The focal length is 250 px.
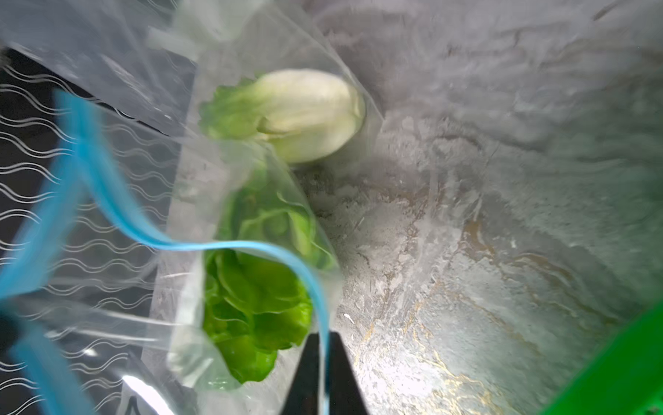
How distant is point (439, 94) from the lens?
9.51 inches

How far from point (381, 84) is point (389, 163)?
0.09 m

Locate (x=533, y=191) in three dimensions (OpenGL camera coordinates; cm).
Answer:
(15.1, 1.1, -18.8)

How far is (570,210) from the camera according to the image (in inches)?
6.87

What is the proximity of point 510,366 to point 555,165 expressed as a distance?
0.455 feet

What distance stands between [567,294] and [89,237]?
2.556 ft

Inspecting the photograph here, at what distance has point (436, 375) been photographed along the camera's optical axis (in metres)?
0.20

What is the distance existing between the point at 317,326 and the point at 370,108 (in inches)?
8.75

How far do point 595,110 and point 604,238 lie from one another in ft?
0.27

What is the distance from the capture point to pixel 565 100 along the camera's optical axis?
0.611 feet

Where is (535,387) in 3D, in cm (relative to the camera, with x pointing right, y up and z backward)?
(13.8, -11.3, -17.0)

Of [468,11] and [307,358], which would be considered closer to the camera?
[307,358]

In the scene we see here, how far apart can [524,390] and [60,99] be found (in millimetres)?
813

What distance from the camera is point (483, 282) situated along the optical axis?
0.645 feet

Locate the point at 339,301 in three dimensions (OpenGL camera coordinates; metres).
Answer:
(0.009, -0.095, -0.266)

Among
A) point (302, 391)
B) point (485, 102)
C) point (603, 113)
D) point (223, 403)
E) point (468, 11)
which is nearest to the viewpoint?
point (302, 391)

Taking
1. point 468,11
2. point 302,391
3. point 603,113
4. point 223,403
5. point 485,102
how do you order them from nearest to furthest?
point 302,391 → point 603,113 → point 485,102 → point 468,11 → point 223,403

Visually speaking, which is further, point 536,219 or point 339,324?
point 339,324

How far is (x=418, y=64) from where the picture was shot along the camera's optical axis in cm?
26.0

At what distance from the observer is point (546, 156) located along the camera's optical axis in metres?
0.19

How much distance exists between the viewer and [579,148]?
0.18m

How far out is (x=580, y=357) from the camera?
0.16 m

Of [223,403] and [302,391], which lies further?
[223,403]
